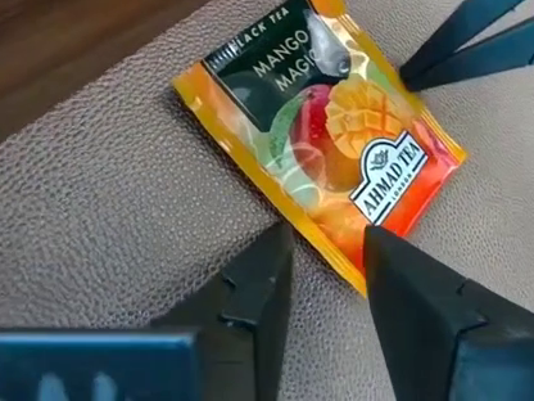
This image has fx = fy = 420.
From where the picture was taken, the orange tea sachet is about 12.0cm away.
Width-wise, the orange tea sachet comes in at 7.6cm.
